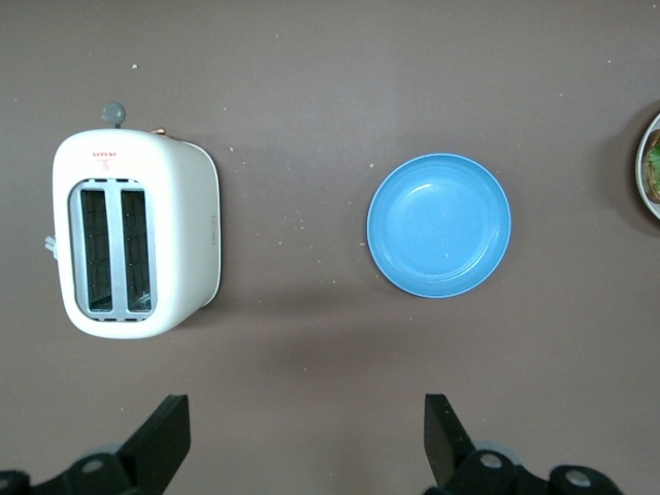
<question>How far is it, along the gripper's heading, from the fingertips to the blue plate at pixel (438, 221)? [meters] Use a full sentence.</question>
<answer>For the fingertips to be even with the blue plate at pixel (438, 221), the arm must advance 0.407 meters.</answer>
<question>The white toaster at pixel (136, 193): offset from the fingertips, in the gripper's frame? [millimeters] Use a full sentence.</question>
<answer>In the end effector's own frame, reaching the white toaster at pixel (136, 193) takes a move of 204 millimeters to the left, 102 millimeters up and 278 millimeters forward.</answer>
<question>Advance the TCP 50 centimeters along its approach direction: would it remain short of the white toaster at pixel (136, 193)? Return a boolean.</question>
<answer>false</answer>
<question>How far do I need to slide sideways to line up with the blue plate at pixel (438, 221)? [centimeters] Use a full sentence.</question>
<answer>To be in line with the blue plate at pixel (438, 221), the fingertips should slide 15.8 centimeters to the right.</answer>
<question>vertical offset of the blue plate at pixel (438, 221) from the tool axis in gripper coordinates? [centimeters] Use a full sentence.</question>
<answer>For the arm to point straight at the blue plate at pixel (438, 221), its up/down shift in gripper coordinates is 7.0 centimeters up.</answer>
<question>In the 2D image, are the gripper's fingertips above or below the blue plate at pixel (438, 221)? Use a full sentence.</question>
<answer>In the 2D image, the gripper's fingertips are below the blue plate at pixel (438, 221).</answer>
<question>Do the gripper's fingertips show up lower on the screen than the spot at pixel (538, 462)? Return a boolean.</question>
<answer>False.</answer>
